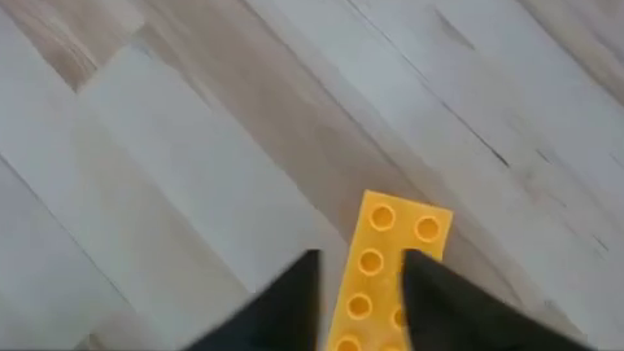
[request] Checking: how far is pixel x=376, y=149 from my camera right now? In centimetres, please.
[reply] ~16.4 centimetres
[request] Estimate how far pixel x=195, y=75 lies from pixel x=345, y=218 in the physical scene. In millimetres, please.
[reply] ~85 millimetres
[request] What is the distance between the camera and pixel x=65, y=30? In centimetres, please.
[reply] ~18.5 centimetres
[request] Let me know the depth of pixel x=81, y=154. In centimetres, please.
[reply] ~18.2 centimetres
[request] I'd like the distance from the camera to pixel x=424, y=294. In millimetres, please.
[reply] ~82 millimetres
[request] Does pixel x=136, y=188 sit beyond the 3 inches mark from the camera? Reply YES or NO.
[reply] YES
